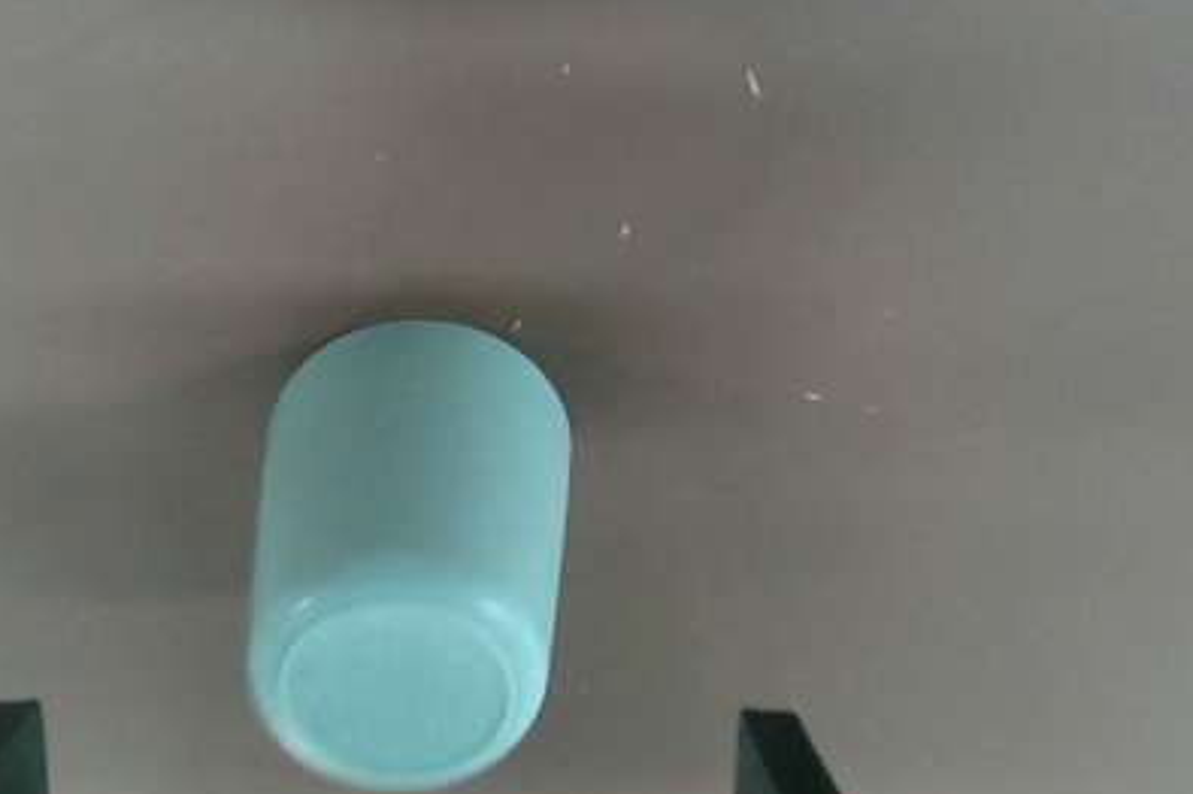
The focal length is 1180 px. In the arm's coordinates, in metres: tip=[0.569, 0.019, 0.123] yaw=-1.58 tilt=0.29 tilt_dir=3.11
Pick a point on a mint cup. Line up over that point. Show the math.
Mint cup: pixel (422, 440)
Spot straight below the gripper: (423, 462)
Offset right in the image ≈ 0.000 m
Offset up in the image ≈ -0.002 m
Image right, in the arm's axes = (cos(yaw), sin(yaw)) = (cos(-1.58), sin(-1.58)) = (-0.009, -1.000)
Image up, in the arm's axes = (-sin(yaw), cos(yaw)) = (1.000, -0.009)
Move = offset right * image right + offset up * image up = 0.000 * (-0.009, -1.000) + (-0.002) * (1.000, -0.009) = (-0.002, 0.000) m
Goal = tip + move = (0.569, 0.019) + (-0.002, 0.000) = (0.567, 0.019) m
Length of the move = sqrt((-0.002)^2 + 0.000^2) = 0.002 m
Lined up to begin with (within 0.02 m)? 0.002 < 0.02, so yes
